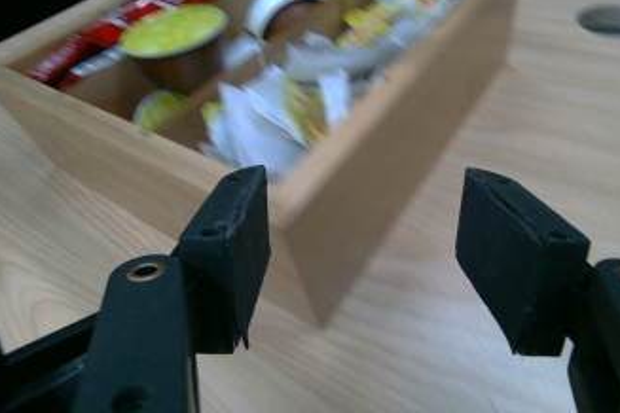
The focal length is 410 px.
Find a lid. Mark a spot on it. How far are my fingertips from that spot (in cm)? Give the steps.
Where the fingertips would meet: at (363, 209), depth ≈ 11.2 cm
Lid: at (182, 29), depth ≈ 20.1 cm
Ahead = object depth − fingertip depth = 20.1 − 11.2 = 8.9 cm
Right of the fingertips ≈ -8.1 cm
Down from the fingertips ≈ -8.3 cm
Straight-line distance = √(ahead² + right² + down²) = √(8.9² + (-8.1)² + (-8.3)²) = 14.6 cm
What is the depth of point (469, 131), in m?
0.246
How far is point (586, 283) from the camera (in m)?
0.071
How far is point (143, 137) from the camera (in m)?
0.162
